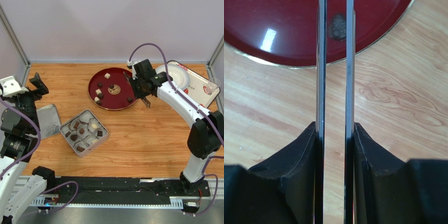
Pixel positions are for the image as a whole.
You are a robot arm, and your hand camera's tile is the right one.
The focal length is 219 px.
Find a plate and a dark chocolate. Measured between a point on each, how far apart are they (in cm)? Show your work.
Plate: at (273, 11), depth ≈ 26.8 cm
Dark chocolate: at (339, 26), depth ≈ 25.9 cm
Gap across the image ≈ 8.4 cm
Depth gap = 26.8 - 25.9 = 0.9 cm
Total distance = √(gap across the image² + depth gap²) = √(8.4² + 0.9²) = 8.4 cm
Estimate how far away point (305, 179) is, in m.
0.088
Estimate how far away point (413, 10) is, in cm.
27.5
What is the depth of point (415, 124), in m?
0.311
